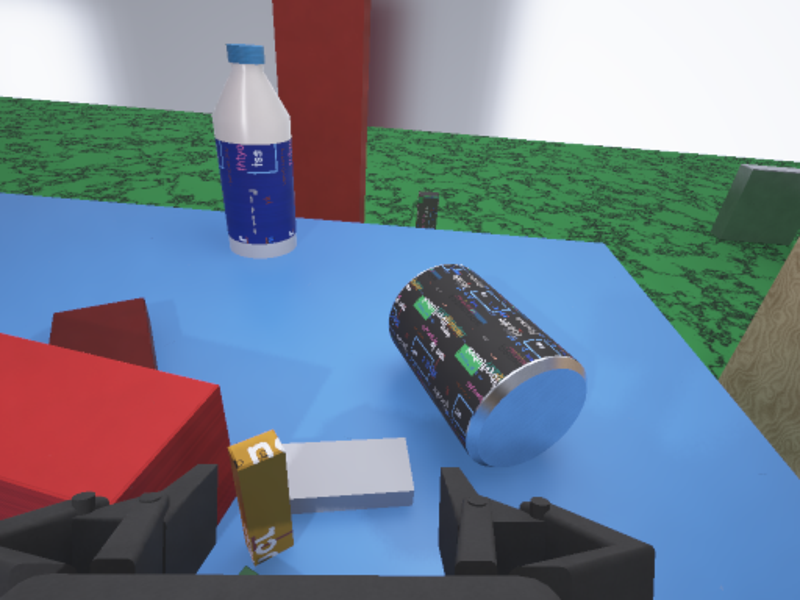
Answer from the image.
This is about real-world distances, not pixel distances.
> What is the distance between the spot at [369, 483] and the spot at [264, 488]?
6 centimetres.
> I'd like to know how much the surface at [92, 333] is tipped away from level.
0°.
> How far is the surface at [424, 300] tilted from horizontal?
42°.
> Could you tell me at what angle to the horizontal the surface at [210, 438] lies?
90°.
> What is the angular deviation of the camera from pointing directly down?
59°.
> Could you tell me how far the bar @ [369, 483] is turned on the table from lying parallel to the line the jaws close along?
6°.
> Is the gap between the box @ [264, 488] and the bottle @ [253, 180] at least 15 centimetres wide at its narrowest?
Yes.
